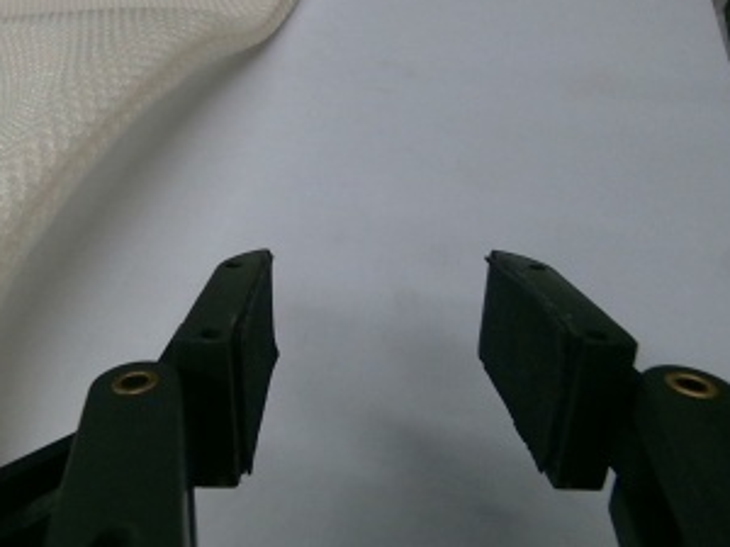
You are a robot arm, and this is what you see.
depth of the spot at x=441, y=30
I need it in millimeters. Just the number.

236

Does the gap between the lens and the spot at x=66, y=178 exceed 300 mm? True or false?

False

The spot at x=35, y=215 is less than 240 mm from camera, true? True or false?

True

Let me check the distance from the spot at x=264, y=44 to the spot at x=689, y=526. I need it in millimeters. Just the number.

238

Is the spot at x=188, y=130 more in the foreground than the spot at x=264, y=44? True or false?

True

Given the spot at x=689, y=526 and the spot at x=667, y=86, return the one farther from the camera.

spot at x=667, y=86

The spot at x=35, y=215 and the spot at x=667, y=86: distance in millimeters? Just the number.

221

